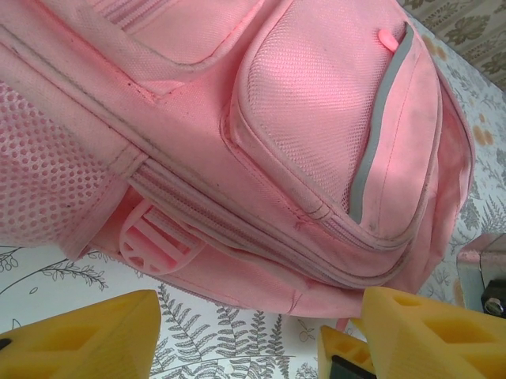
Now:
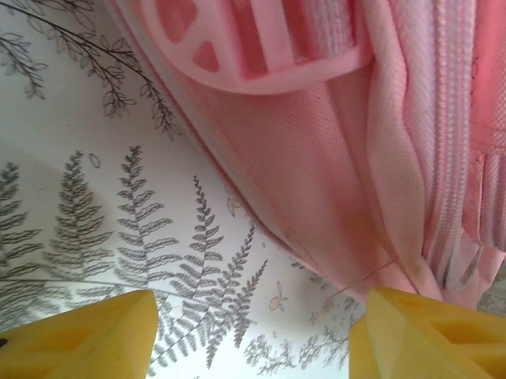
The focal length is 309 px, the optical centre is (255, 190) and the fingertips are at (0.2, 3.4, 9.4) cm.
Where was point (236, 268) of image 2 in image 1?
[258, 324]
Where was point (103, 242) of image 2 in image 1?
[165, 344]
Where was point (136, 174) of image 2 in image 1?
[167, 299]
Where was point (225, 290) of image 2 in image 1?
[258, 342]
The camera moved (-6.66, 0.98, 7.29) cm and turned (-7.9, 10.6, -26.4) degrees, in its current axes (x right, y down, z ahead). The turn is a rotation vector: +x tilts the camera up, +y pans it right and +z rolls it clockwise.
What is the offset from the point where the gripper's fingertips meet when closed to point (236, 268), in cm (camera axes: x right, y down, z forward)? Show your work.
In image 1: (258, 324)
Lens distortion: small
Without the rotation = (258, 324) rotated by (7.9, -10.6, 26.4) degrees = (153, 256)
Shift in x = 153 - 236 = -83 px
Pixels from centre = 153 - 255 = -102 px
Depth = (focal length * move right - pixels from centre * move ahead) / shift = (309 * (-6.66) - (-102) * 7.29) / (-83) = (-2057.94 - (-743.58)) / (-83) = -1314.36 / (-83) = 15.8 cm
Right of the camera = (x - centre x) * depth / focal length = (236 - 255) * 15.8 / 309 = -1.0 cm
Down from the camera = (y - centre y) * depth / focal length = (268 - 190) * 15.8 / 309 = 4.0 cm
From the fingertips = (right, down, depth) - fingertips = (-1.0, 4.0, 15.8) - (0.2, 3.4, 9.4) = (-1.2, 0.6, 6.4) cm
Is that point where the fingertips would close? no
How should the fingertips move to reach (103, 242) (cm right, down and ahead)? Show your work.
In image 1: (165, 344)
Lens distortion: small
Without the rotation = (165, 344) rotated by (7.9, -10.6, 26.4) degrees = (53, 236)
Shift in x = 53 - 103 = -50 px
Pixels from centre = 53 - 255 = -202 px
Depth = (focal length * move right - pixels from centre * move ahead) / shift = (309 * (-6.66) - (-202) * 7.29) / (-50) = (-2057.94 - (-1472.58)) / (-50) = -585.36 / (-50) = 11.7 cm
Right of the camera = (x - centre x) * depth / focal length = (103 - 255) * 11.7 / 309 = -5.8 cm
Down from the camera = (y - centre y) * depth / focal length = (242 - 190) * 11.7 / 309 = 2.0 cm
From the fingertips = (right, down, depth) - fingertips = (-5.8, 2.0, 11.7) - (0.2, 3.4, 9.4) = (-6.0, -1.4, 2.3) cm
Is that point where the fingertips would close? no
